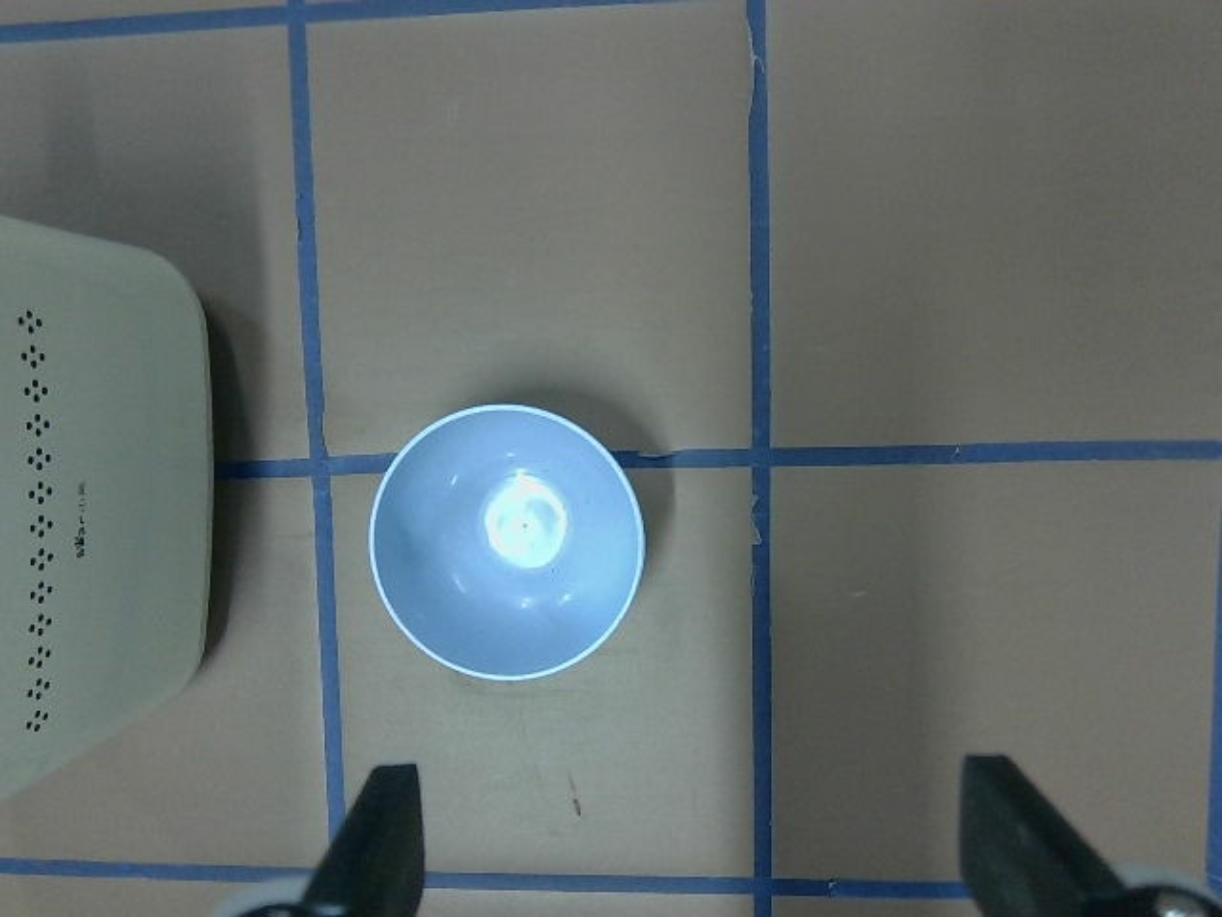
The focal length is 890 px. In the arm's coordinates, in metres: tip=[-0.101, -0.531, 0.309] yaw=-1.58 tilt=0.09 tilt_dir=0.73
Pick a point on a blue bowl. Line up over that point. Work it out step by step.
Blue bowl: pixel (506, 533)
Where the gripper would land: (681, 541)
Offset right in the picture: about -0.094 m
Offset up in the picture: about 0.006 m
Picture right, in the arm's axes = (cos(yaw), sin(yaw)) = (cos(-1.58), sin(-1.58)) = (-0.009, -1.000)
Picture up, in the arm's axes = (-sin(yaw), cos(yaw)) = (1.000, -0.009)
Move = offset right * picture right + offset up * picture up = -0.094 * (-0.009, -1.000) + 0.006 * (1.000, -0.009) = (0.007, 0.094) m
Goal = tip + move = (-0.101, -0.531) + (0.007, 0.094) = (-0.094, -0.437) m
Length of the move = sqrt(0.007^2 + 0.094^2) = 0.094 m
Lined up before moving (within 0.02 m)? 0.094 >= 0.02, so no
